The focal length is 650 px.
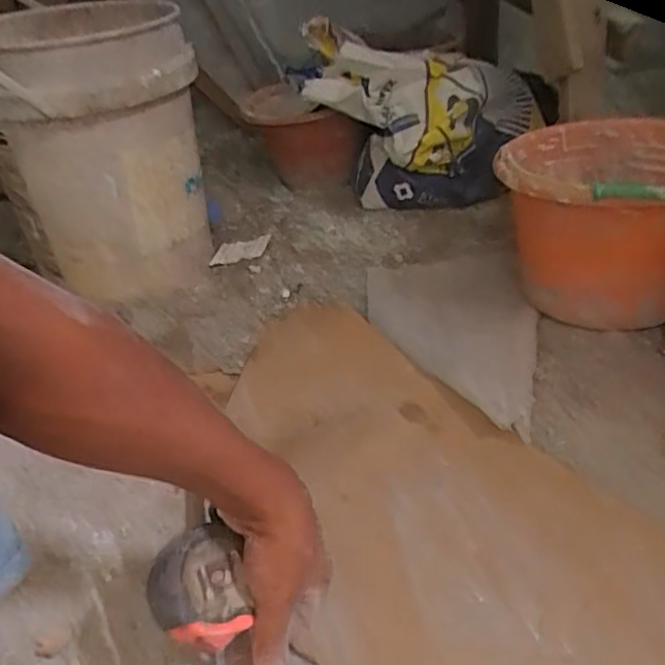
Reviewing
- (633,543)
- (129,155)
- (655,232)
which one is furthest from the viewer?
(129,155)

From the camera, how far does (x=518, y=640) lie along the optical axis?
1.580 feet

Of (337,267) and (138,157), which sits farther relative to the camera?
(337,267)

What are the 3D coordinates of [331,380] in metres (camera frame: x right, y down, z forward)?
(-0.001, 0.055, 0.729)

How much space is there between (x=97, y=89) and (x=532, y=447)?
0.617 metres

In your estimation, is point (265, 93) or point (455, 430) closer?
point (455, 430)

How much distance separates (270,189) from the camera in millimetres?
1252

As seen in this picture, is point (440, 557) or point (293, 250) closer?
point (440, 557)

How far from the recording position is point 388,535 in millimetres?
570

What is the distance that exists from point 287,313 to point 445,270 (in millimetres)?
231

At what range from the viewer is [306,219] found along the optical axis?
111.7 centimetres

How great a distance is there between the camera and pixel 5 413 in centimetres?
32.8

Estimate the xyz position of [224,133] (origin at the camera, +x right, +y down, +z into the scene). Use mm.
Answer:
(-240, -441, 1434)

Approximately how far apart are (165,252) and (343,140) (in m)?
0.386

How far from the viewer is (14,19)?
3.002 ft

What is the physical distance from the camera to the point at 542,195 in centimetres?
66.9

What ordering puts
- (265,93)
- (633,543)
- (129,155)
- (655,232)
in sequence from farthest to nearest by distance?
(265,93), (129,155), (655,232), (633,543)

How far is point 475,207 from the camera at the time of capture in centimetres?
105.9

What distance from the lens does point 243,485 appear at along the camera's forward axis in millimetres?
401

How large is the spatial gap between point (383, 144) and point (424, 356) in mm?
413

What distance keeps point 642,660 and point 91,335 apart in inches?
17.00

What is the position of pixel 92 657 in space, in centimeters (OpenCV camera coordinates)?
(-19.2, 26.0, 51.7)

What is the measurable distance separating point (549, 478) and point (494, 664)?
18.3 cm
